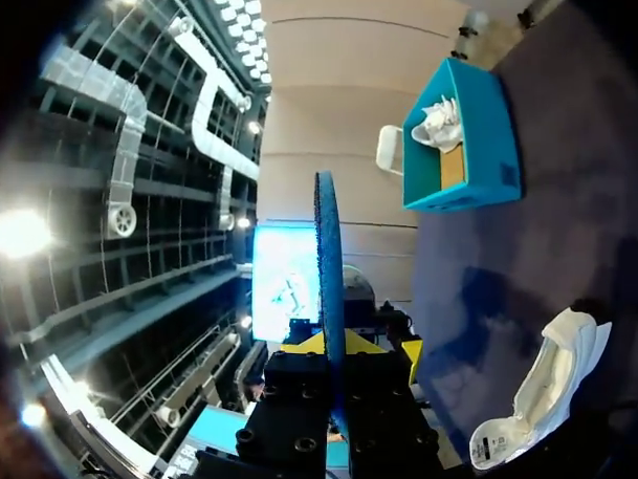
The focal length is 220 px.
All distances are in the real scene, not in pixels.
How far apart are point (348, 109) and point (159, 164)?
3679 millimetres

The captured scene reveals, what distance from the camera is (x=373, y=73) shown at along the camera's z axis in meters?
1.692

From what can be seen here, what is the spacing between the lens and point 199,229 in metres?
4.998

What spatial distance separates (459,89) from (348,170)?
68.38 inches

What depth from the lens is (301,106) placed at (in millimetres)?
1931

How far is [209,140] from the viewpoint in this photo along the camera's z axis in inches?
155.45

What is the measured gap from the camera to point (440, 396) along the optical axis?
47.4cm

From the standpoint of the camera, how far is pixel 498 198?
0.318 meters

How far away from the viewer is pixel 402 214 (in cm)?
199.0

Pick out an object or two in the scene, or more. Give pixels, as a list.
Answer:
- shoe [532,401]
- insole [328,255]

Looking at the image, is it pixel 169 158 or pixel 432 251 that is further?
pixel 169 158

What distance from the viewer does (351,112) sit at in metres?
1.899

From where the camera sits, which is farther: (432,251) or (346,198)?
(346,198)

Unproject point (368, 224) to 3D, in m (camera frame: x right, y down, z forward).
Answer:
(0.458, -0.139, 2.024)

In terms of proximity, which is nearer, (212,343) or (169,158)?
(169,158)

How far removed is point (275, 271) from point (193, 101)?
401.8 centimetres

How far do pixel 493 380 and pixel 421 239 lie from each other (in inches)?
24.48

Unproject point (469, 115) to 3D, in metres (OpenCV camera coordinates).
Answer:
(0.259, -0.225, 0.277)
